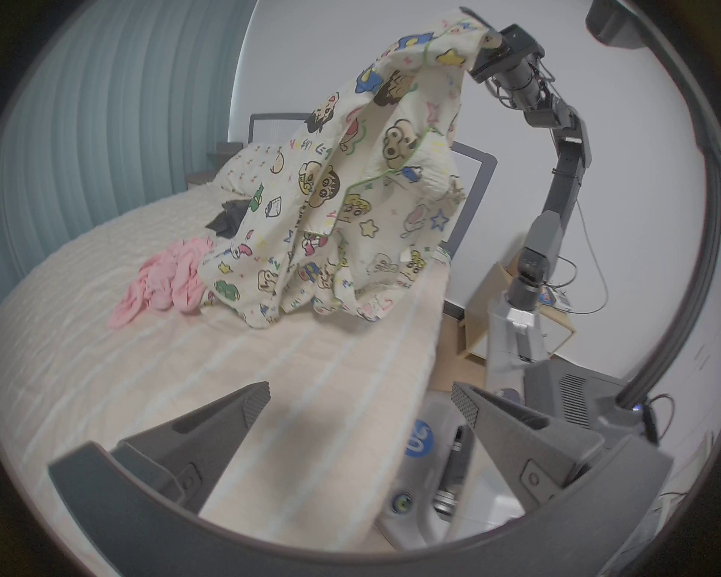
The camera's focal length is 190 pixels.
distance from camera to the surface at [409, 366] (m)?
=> 0.35 m.
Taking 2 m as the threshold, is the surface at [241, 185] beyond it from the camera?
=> No.
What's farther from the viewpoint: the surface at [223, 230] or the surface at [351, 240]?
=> The surface at [223, 230].
